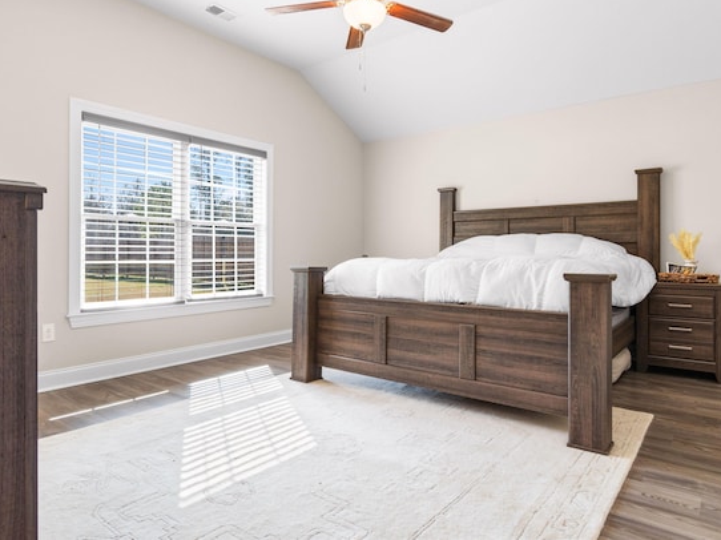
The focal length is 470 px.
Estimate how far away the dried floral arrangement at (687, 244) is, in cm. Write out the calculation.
Edge pixels: (685, 229), (685, 262)
Real size ≈ 24.7 cm
Size in pixels = 262 − 229 = 33 px
Distance = focal length × real size ÷ size in pixels = 470 × 24.7 ÷ 33 = 351.8 cm
